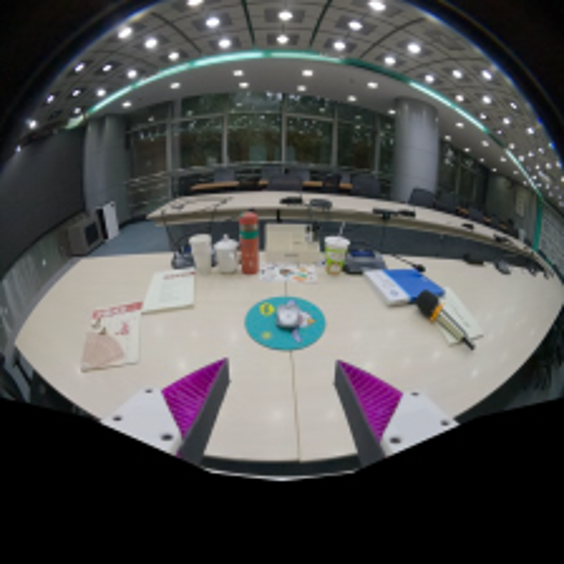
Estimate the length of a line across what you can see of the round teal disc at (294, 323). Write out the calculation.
True size ≈ 21.3 cm
Endpoints: (245, 323), (323, 323)
Size in the image = 323 - 245 = 78 px
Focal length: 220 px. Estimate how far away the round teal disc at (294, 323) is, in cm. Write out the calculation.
Depth = focal length * true size / size in the image = 220 * 21.3 / 78 = 60.1 cm
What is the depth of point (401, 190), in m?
3.611
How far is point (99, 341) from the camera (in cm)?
45.5
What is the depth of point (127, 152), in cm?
361.6
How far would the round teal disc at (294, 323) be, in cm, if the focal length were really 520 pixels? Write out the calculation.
Depth = focal length * true size / size in the image = 520 * 21.3 / 78 = 142.0 cm
